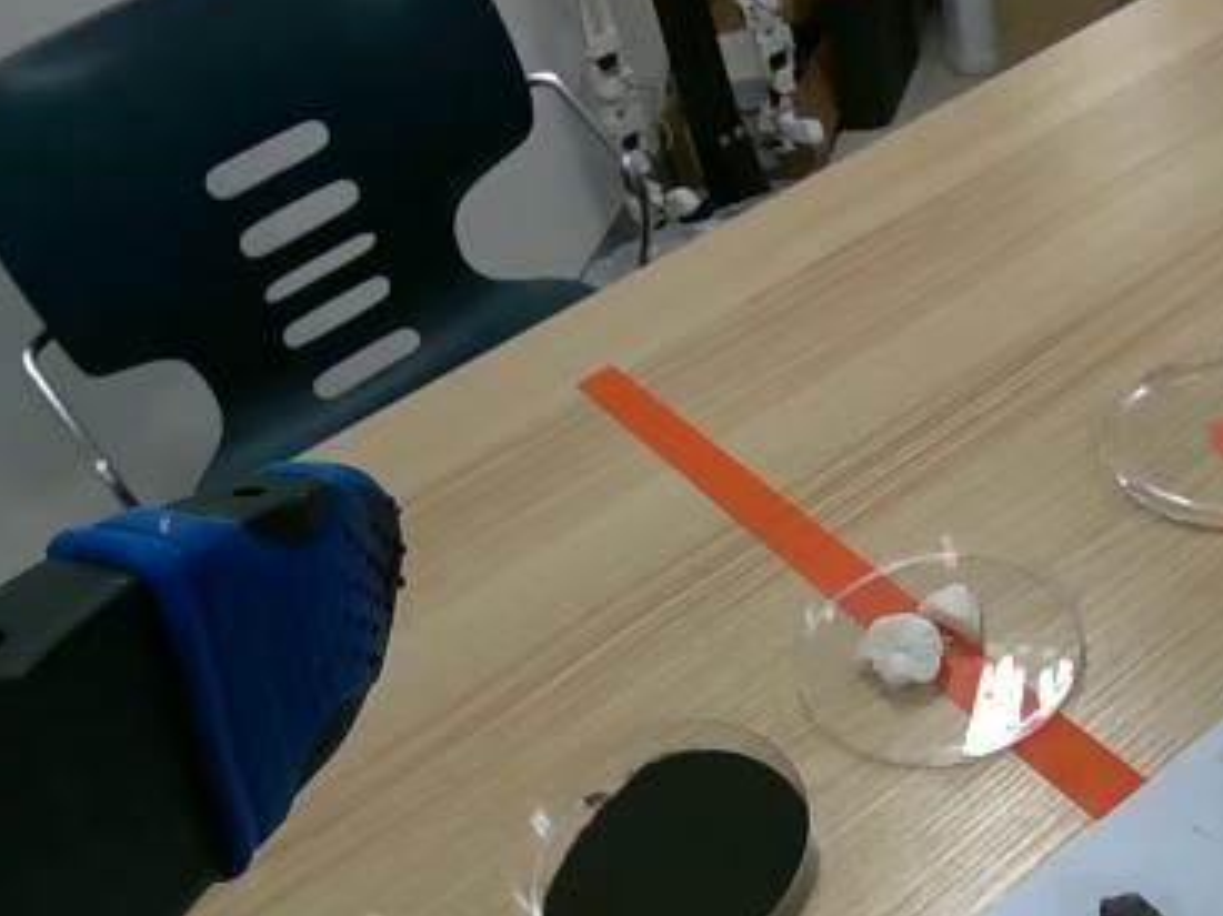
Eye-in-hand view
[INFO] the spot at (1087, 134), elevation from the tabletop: 0 millimeters
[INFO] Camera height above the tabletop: 314 millimeters
